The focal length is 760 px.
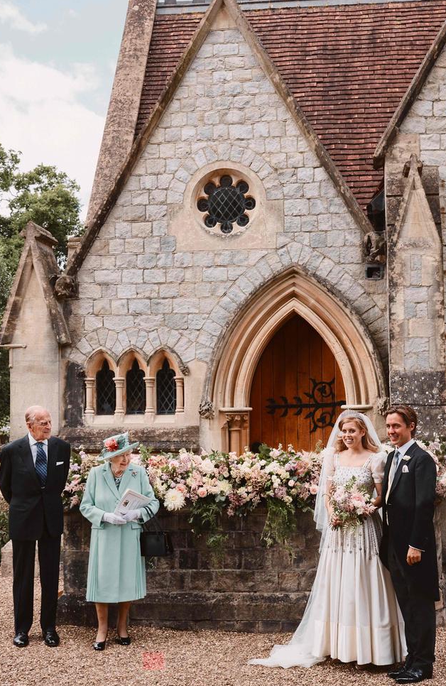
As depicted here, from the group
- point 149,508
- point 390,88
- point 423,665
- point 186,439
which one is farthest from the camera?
point 390,88

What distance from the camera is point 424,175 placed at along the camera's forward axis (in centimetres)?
792

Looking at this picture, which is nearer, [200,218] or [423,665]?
[423,665]

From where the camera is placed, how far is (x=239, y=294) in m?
9.08

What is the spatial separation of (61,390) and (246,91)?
4312mm

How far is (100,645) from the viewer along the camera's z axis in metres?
5.76

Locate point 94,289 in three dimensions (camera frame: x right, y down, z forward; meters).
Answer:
(-1.59, -0.66, 9.35)

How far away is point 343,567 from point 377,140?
6584 millimetres

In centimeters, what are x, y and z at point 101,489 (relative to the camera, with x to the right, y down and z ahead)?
(-95, 115, 596)

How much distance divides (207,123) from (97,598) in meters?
5.92

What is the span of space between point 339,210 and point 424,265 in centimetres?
161

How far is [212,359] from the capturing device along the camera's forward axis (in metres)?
8.98

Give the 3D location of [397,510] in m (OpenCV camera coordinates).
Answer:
(1.19, 1.15, 5.18)

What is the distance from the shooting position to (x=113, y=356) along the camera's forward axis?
30.2 feet

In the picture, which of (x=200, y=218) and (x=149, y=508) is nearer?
(x=149, y=508)

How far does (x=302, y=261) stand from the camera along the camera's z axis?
29.3ft

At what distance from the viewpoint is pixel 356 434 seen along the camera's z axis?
17.9ft

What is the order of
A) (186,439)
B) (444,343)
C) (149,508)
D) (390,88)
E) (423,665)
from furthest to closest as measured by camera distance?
(390,88), (186,439), (444,343), (149,508), (423,665)

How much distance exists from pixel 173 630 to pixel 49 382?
153 inches

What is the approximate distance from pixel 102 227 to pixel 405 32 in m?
5.89

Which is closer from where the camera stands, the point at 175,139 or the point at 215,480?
the point at 215,480

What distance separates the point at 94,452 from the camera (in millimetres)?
9195

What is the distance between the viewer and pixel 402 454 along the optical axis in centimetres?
526
